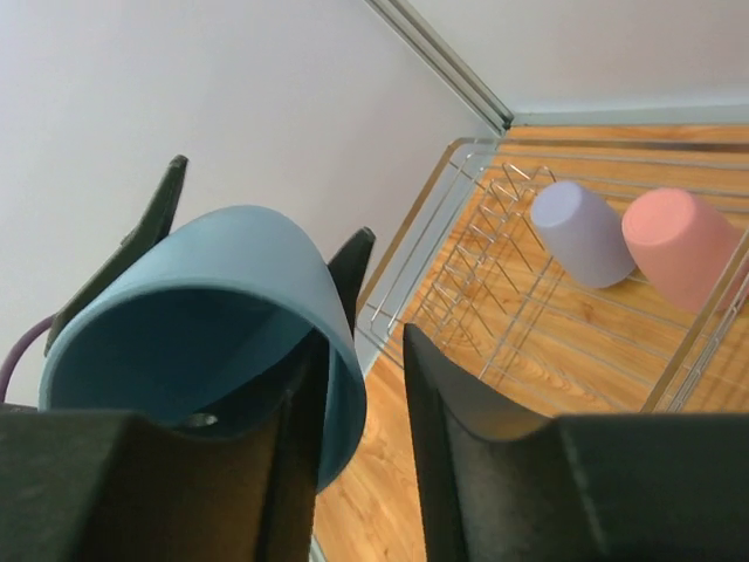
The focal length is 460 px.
Out of the pink cup at (682, 242) and the dish rack at (559, 345), the one positioned closer to the gripper's fingertips is the pink cup.
To place the blue cup at (176, 319) at the dish rack at (559, 345), the robot would have to move it horizontally to the right in the image.
versus the blue cup at (176, 319), the pink cup at (682, 242) in camera depth: farther
